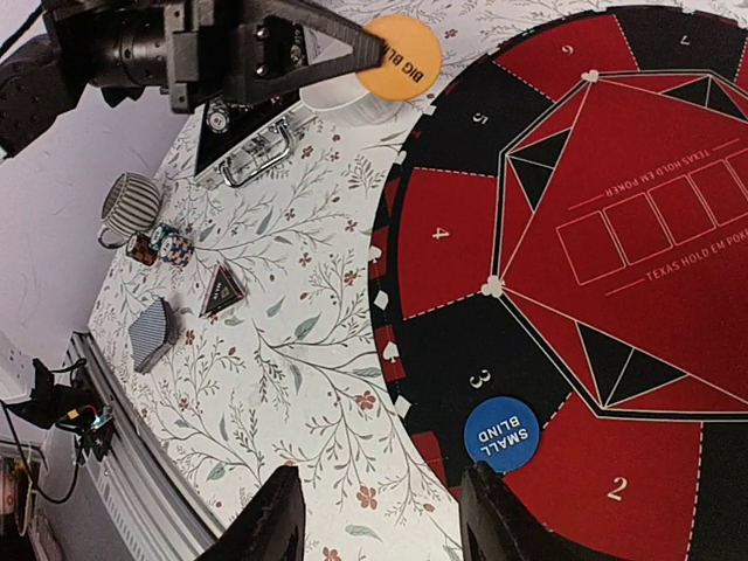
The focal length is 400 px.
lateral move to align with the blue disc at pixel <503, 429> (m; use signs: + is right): 0.078
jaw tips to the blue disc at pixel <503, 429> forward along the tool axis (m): 0.104
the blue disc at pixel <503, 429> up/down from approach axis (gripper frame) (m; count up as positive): -0.095
